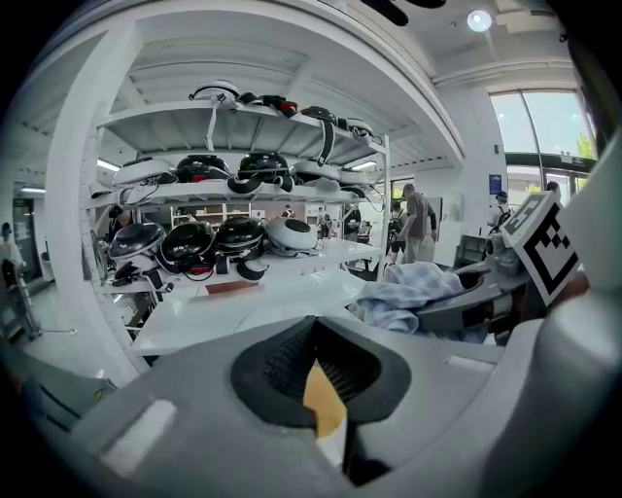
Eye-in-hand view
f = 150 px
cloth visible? Yes.
